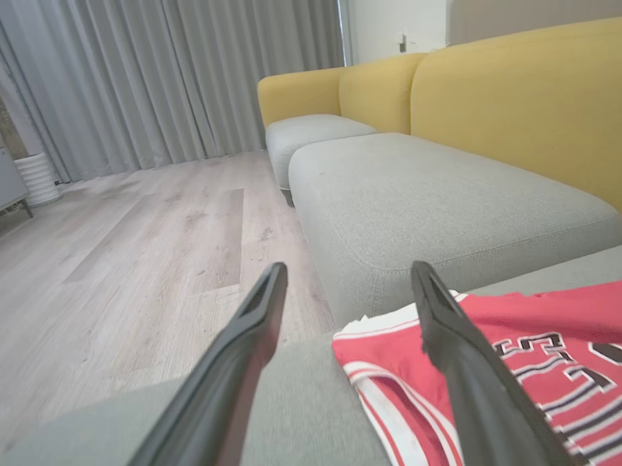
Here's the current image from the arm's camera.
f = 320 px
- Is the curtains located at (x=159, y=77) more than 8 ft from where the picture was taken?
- yes
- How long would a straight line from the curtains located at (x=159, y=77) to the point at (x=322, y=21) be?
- 5.3 ft
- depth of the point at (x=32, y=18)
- 9.0 ft
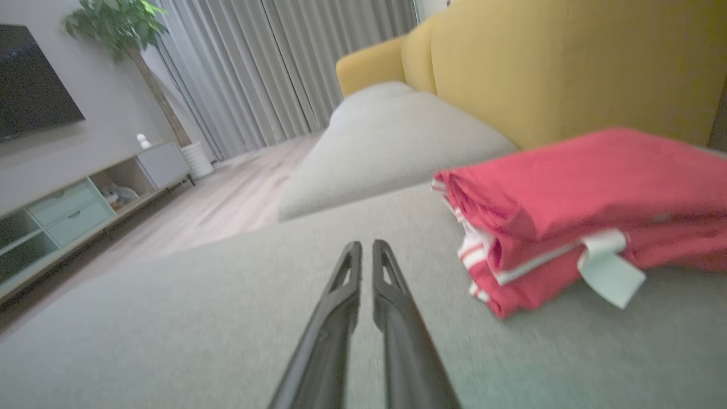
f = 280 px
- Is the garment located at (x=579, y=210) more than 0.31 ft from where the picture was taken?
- yes
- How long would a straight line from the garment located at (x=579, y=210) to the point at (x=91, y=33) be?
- 12.1 ft
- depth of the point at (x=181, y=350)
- 0.8 ft
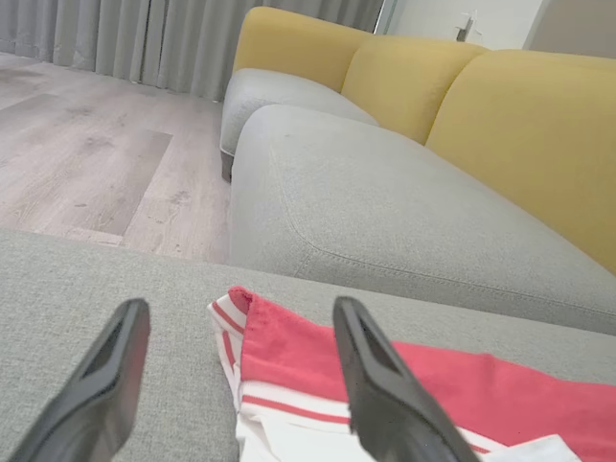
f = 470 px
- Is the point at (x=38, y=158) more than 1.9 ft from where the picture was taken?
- yes
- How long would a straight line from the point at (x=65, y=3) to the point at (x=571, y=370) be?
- 12.1 ft
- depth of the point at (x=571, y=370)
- 1.2 ft
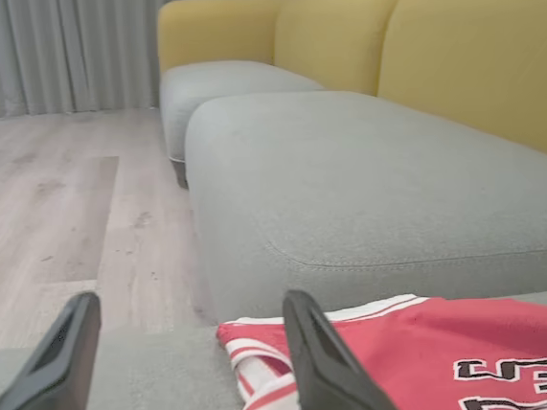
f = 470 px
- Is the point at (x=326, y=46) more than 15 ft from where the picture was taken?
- no
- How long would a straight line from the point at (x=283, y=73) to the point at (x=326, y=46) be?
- 0.7 ft
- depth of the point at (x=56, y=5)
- 10.1 ft
